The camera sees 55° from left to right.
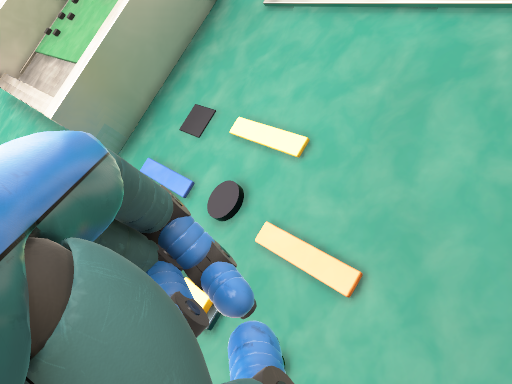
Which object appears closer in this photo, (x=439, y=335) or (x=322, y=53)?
(x=439, y=335)

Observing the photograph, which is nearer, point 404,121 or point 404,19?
point 404,121

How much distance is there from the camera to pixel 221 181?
0.59 meters

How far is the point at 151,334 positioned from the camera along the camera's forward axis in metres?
0.09

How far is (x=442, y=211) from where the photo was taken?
1.289 feet

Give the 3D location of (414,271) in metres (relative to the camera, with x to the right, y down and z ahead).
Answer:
(0.125, 0.063, 0.385)

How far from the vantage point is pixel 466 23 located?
18.25 inches

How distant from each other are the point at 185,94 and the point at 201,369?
0.68m

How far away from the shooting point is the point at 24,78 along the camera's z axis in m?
1.28

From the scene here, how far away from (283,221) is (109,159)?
37.9cm

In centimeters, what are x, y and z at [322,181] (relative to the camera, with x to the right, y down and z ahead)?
(6.6, -1.0, 48.8)

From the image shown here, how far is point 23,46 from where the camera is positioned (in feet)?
4.28

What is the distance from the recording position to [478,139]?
1.317 ft

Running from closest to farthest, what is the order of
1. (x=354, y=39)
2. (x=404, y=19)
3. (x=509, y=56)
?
(x=509, y=56) < (x=404, y=19) < (x=354, y=39)

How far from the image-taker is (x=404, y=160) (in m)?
0.44

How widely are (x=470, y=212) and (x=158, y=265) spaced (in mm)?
292

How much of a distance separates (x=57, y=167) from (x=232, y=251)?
0.43 m

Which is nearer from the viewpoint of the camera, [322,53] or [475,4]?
[475,4]

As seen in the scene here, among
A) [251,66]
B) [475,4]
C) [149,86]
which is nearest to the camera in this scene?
[475,4]

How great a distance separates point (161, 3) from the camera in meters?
0.76

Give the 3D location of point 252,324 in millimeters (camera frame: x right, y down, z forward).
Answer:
(-1, 41, 150)

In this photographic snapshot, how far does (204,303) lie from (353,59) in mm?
308

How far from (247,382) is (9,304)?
72 mm
